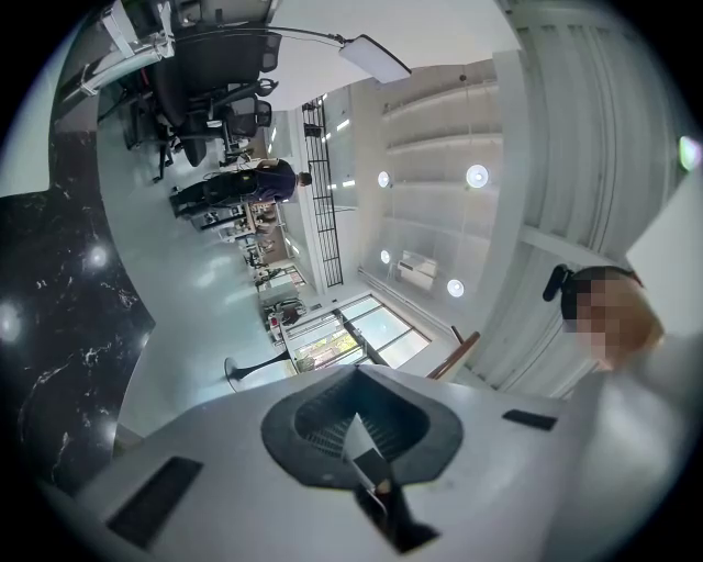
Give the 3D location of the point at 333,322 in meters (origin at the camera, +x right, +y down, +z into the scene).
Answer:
(-0.742, 1.395, 5.611)

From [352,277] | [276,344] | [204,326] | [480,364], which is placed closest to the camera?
[204,326]

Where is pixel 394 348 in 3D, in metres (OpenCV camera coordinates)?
(1.192, 1.987, 4.667)

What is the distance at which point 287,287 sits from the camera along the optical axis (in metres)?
6.339

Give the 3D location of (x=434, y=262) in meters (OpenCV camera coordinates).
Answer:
(2.400, -0.579, 4.702)

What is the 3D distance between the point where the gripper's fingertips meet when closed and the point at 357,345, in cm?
490.1

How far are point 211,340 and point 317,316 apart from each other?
4.474 m

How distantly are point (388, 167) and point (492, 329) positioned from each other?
6.332 meters

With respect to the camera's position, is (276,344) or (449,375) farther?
(276,344)

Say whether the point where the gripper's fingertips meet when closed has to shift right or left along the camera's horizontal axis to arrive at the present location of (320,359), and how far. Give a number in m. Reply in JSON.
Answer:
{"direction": "left", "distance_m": 1.005}

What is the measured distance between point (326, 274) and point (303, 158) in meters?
4.373

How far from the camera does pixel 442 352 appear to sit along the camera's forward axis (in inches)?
156.75

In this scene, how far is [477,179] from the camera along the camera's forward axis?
2.841m

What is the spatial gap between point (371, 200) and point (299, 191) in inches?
106.16

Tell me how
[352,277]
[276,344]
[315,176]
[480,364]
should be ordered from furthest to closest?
[352,277] > [315,176] > [276,344] > [480,364]

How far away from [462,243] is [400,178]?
3.214m

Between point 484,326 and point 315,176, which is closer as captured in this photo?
point 484,326

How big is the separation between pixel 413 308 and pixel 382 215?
3.862 metres

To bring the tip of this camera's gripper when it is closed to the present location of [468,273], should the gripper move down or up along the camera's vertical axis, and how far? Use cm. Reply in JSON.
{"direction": "up", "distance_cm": 28.9}

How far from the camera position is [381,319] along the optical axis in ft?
18.616

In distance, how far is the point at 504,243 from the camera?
104.6 cm

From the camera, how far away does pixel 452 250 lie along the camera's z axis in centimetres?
453.1

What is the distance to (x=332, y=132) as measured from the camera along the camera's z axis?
472.5 cm

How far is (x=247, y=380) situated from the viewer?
70.77 inches

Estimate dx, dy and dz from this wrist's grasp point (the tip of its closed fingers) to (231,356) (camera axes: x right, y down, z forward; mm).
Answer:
(-1567, 886, 1594)

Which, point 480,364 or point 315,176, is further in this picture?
point 315,176

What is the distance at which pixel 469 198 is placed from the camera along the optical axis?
3674 millimetres
